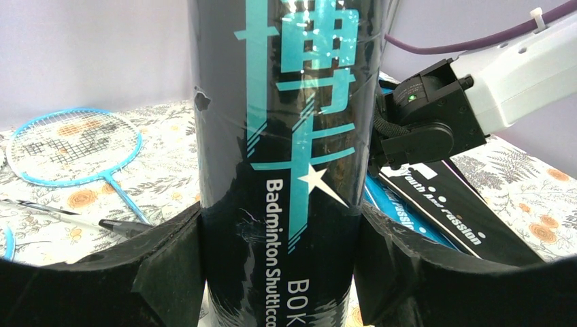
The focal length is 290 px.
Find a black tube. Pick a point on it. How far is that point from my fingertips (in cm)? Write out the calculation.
Where the fingertips would meet: pixel (285, 203), depth ≈ 14.9 cm
Black tube: pixel (289, 51), depth ≈ 7.4 cm
Forward = object depth − fingertip depth = 7.4 − 14.9 = -7.5 cm
Right of the fingertips ≈ 0.2 cm
Down from the fingertips ≈ -4.8 cm
Total distance = √(forward² + right² + down²) = √((-7.5)² + 0.2² + (-4.8)²) = 8.9 cm
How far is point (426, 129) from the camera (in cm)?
22.9
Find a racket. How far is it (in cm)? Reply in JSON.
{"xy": [73, 146], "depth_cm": 52.1}
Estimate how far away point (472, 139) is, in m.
0.235
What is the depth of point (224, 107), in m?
0.082
